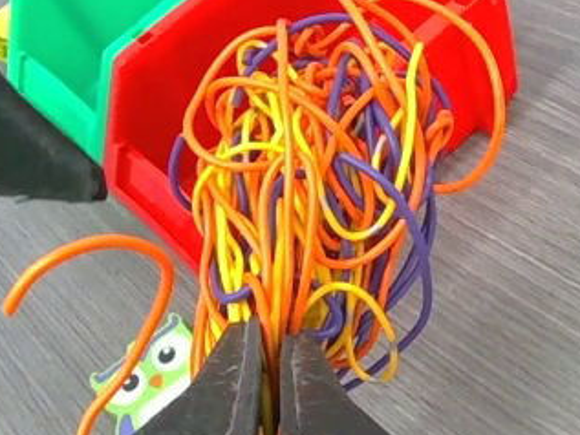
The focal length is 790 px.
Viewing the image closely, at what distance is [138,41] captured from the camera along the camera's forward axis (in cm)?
35.8

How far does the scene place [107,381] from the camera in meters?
0.351

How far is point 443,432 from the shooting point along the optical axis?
289 mm

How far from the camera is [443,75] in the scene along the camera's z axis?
32.2cm

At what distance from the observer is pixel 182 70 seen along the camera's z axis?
1.225 ft

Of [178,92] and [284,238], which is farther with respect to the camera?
[178,92]

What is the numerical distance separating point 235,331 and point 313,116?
0.144 feet

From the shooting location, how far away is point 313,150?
15.1 centimetres

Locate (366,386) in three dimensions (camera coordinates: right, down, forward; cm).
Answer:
(3.0, 6.7, 31.0)

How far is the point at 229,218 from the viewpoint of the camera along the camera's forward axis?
0.499 ft

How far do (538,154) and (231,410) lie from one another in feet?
0.917

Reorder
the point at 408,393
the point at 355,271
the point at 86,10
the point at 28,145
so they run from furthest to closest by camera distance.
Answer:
the point at 86,10 → the point at 408,393 → the point at 28,145 → the point at 355,271

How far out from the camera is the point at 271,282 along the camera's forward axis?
142mm

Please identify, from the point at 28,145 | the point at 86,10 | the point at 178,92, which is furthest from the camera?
the point at 86,10

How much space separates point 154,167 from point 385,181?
0.221 meters

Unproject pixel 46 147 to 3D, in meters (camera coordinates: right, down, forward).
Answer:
(-0.078, -0.022, 0.255)

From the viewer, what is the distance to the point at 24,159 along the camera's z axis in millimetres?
259

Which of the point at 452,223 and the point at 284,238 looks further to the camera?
the point at 452,223

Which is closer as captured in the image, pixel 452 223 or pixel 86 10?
pixel 452 223

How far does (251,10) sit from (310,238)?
0.849ft

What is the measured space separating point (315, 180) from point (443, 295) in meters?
0.189

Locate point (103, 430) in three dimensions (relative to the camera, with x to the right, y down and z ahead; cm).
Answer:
(-8.1, 9.3, 33.9)

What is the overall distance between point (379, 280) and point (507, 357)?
160mm
